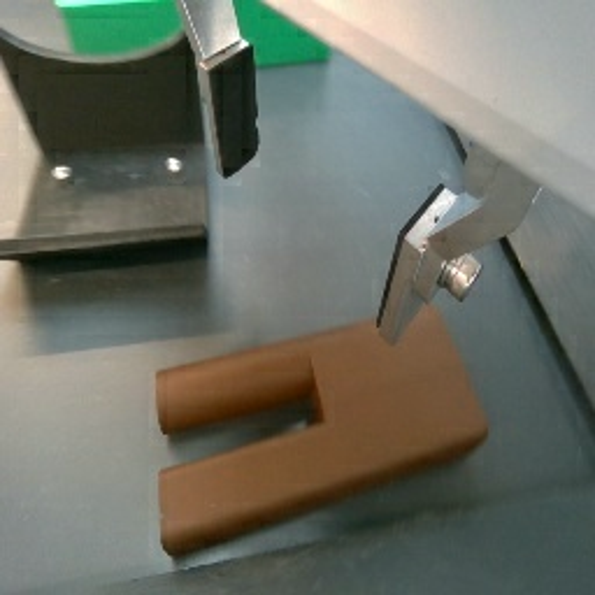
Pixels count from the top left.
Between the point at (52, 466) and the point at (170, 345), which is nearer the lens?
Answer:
the point at (52, 466)
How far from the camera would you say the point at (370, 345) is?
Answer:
18.7 centimeters
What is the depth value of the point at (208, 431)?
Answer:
18.6 centimeters
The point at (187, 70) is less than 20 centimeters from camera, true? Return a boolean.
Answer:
false
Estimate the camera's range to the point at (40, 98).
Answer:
23.9 centimeters
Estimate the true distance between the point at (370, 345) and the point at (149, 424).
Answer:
11.8 centimeters
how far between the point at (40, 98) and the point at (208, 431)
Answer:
20.2 centimeters
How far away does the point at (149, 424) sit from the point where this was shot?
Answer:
18.6 centimeters
